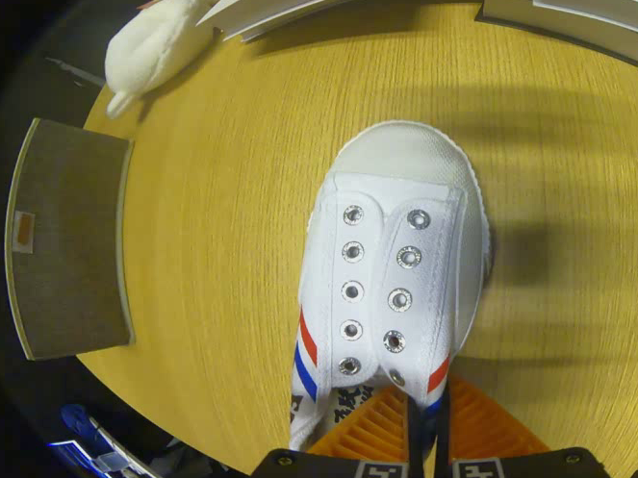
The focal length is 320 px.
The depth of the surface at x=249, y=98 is 0.242m.
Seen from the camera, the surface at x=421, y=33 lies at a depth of 0.179m.
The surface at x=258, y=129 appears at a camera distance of 0.232m.
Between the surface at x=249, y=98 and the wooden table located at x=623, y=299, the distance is 0.320m.
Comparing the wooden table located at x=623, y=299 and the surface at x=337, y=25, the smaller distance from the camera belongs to the wooden table located at x=623, y=299.
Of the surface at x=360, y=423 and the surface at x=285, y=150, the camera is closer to the surface at x=360, y=423.
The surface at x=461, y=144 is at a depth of 0.163m.
